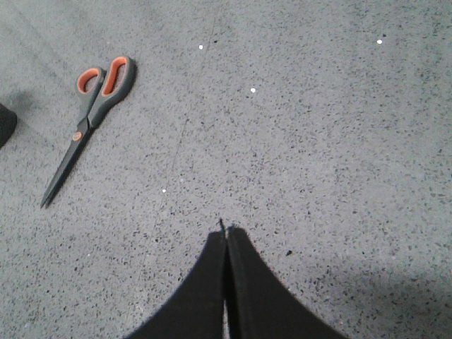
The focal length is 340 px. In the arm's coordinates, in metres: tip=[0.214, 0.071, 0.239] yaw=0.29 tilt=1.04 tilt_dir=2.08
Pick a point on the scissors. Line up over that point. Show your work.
Scissors: pixel (99, 91)
Spot straight below the gripper: (305, 327)
Error right in the picture ≈ -0.188 m
Error up in the picture ≈ 0.261 m
Picture right, in the arm's axes = (cos(yaw), sin(yaw)) = (cos(0.29), sin(0.29)) = (0.958, 0.286)
Picture up, in the arm's axes = (-sin(yaw), cos(yaw)) = (-0.286, 0.958)
Move = error right × picture right + error up × picture up = -0.188 × (0.958, 0.286) + 0.261 × (-0.286, 0.958) = (-0.255, 0.196) m
New position = tip + move = (0.214, 0.071) + (-0.255, 0.196) = (-0.041, 0.267) m
Distance to move = √((-0.255)² + 0.196²) = 0.322 m
Already lined up (within 0.02 m)? 0.322 ≥ 0.02, so no
